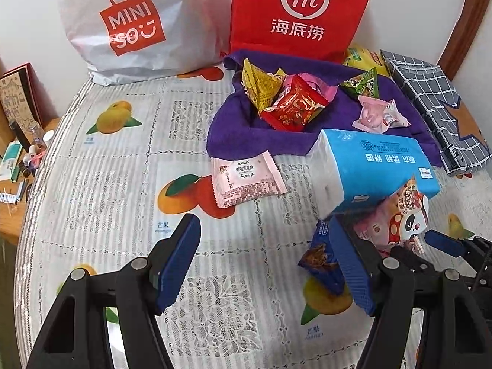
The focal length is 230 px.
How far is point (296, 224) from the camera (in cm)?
23.0
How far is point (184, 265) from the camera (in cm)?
8.6
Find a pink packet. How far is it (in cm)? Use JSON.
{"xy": [238, 181], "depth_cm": 23.0}
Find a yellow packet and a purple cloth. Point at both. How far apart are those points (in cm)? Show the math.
Yellow packet: at (261, 85), depth ≈ 26.5 cm
Purple cloth: at (238, 134), depth ≈ 24.9 cm
Difference in the image plane ≈ 6.6 cm
Depth difference = 26.5 - 24.9 = 1.6 cm
Total distance = √(difference in the image plane² + depth difference²) = √(6.6² + 1.6²) = 6.8 cm
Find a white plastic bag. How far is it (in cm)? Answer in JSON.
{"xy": [135, 15], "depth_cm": 24.2}
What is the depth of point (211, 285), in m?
0.177
